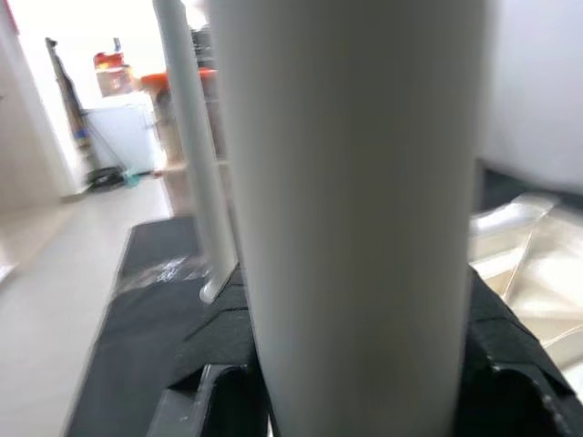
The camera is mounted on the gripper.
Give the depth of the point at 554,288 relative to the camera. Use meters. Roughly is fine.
0.38 m or so.
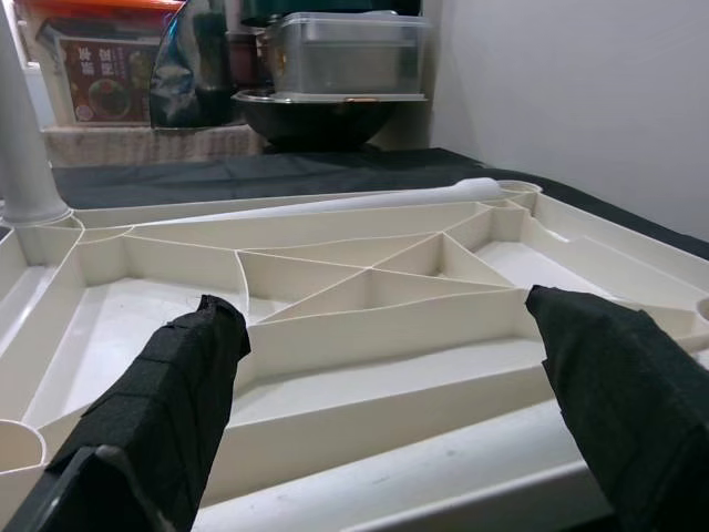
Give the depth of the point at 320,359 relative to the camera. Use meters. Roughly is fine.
0.24 m or so.
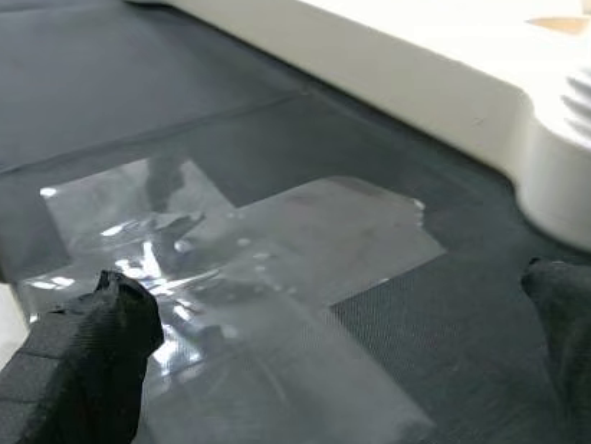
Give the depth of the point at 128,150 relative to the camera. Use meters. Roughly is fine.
0.23 m or so.
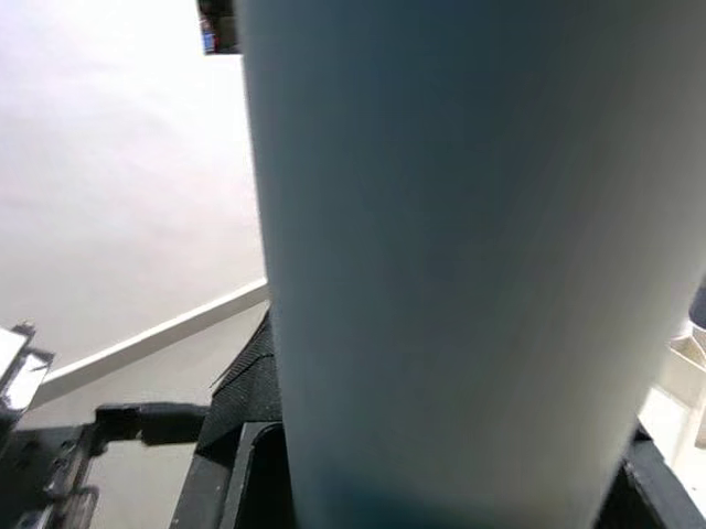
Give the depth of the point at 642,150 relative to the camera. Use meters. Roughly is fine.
0.04 m or so.
